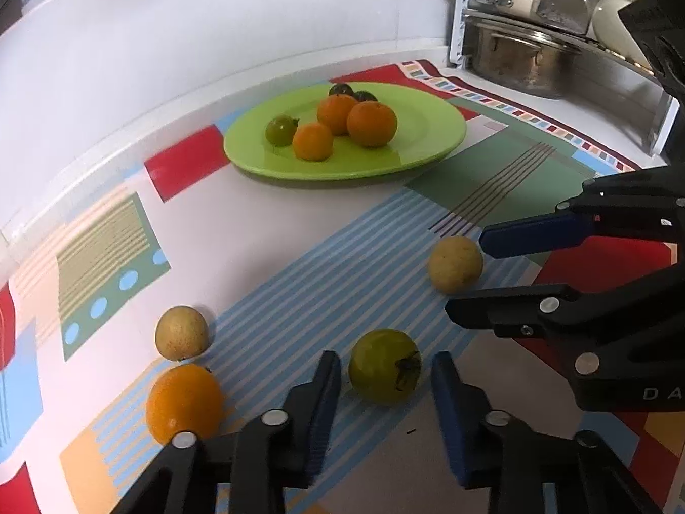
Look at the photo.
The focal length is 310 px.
Determine the physical width of the green fruit at (x=385, y=361). -> 0.026 m
Camera-wise, the green plate at (x=430, y=125) or the orange fruit at (x=185, y=400), which is closer? -> The orange fruit
